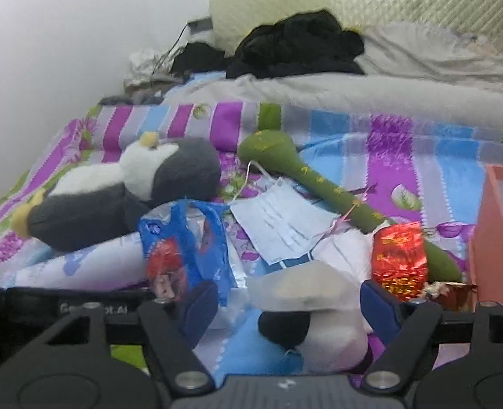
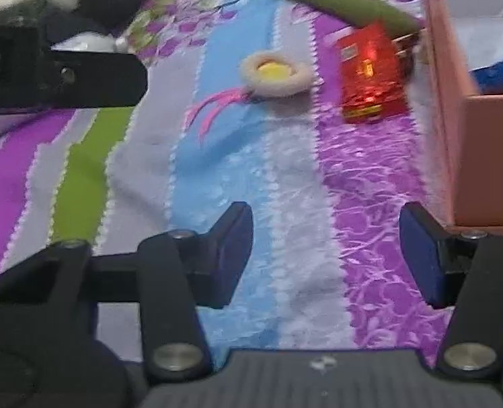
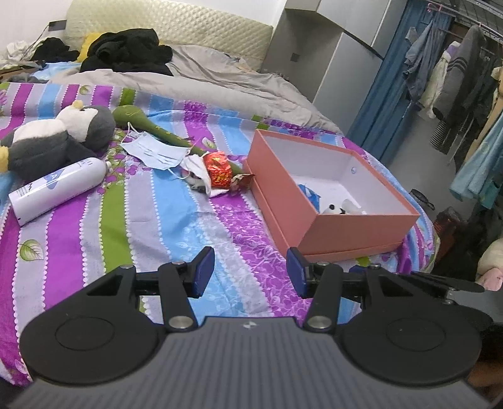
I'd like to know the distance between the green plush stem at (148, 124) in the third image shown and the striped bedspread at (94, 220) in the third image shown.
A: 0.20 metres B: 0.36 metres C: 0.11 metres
B
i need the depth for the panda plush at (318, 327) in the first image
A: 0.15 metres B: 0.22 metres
B
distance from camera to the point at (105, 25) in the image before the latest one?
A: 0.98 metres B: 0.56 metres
B
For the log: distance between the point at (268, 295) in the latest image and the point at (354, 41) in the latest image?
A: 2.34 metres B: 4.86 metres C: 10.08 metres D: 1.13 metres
A
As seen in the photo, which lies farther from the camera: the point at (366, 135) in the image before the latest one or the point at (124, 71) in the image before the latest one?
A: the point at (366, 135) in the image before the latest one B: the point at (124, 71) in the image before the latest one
A
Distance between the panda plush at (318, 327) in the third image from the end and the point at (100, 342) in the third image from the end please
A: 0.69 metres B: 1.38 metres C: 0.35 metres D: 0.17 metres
D
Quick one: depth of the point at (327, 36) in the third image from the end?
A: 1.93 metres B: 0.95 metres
B
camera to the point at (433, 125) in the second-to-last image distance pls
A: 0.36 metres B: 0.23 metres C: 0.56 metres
A
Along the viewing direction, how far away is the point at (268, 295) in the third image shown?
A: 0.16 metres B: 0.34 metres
B
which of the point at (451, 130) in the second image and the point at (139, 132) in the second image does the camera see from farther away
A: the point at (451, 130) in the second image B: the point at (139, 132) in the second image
B
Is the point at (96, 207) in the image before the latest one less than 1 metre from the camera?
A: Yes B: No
A
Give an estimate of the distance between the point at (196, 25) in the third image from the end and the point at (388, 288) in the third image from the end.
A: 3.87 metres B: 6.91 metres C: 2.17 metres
C
